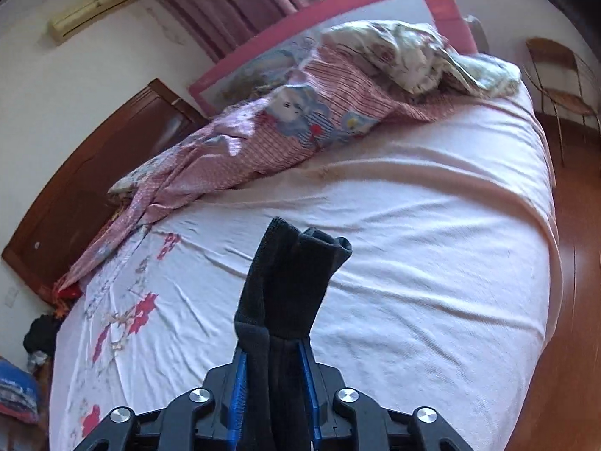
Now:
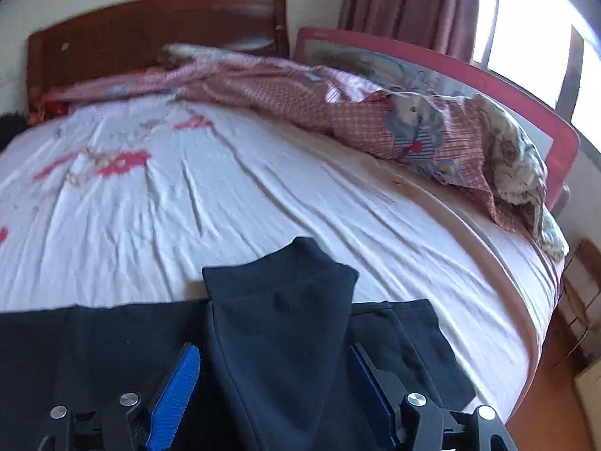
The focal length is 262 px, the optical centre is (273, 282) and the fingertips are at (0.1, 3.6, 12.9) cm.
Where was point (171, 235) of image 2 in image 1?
[192, 350]
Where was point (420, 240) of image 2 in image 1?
[359, 215]
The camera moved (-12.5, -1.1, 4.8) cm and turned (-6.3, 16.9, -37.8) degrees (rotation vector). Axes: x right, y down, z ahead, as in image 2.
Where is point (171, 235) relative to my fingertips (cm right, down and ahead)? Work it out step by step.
In image 1: (192, 350)
Lens distortion: small
With the camera's turn undone = (192, 350) rotated by (6.3, -16.9, 37.8) degrees = (82, 230)
Parallax in x = 82 - 171 = -89 px
Pixels from centre = 82 - 273 = -191 px
Depth = (focal length · move right - pixels from centre · move ahead) / parallax = (262 · (-12.5) - (-191) · 4.8) / (-89) = (-3275 - (-916.8)) / (-89) = -2358.2 / (-89) = 26.5 cm
Right of the camera ≈ -11.1 cm
Down from the camera ≈ -5.1 cm
Offset = (right, down, depth) - fingertips = (-11.1, -5.1, 26.5) - (0.1, 3.6, 12.9) = (-11.2, -8.7, 13.6) cm
Would the fingertips close on that exact spot? no
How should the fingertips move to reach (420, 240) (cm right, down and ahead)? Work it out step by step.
In image 1: (359, 215)
Lens distortion: too large to triangulate
Depth ≈ 29.5 cm
Right of the camera ≈ 18.9 cm
Down from the camera ≈ -5.4 cm
Offset = (right, down, depth) - fingertips = (18.9, -5.4, 29.5) - (0.1, 3.6, 12.9) = (18.8, -9.0, 16.6) cm
Would the fingertips close on that exact spot? no
